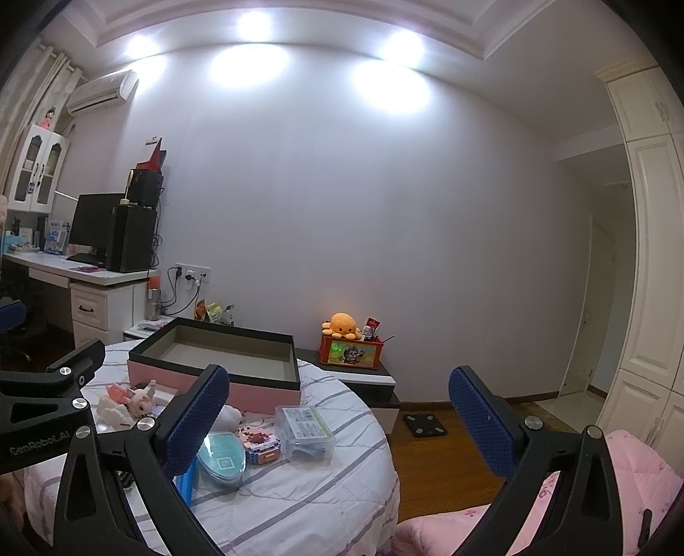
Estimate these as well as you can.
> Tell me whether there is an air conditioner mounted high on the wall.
Yes
> Tell me how far into the scene point (203, 310) sits, measured from the camera. (Unit: m)
1.31
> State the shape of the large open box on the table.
Rectangular
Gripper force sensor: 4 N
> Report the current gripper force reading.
The gripper force sensor reads 4 N.
> From the camera, how far is the black scale at pixel (423, 426), in m?
1.51
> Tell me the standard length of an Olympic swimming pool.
50 metres
> Next, the distance between the red box at pixel (351, 347) and the black scale at pixel (423, 426). (Unit: m)
0.77
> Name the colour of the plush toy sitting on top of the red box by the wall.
Orange
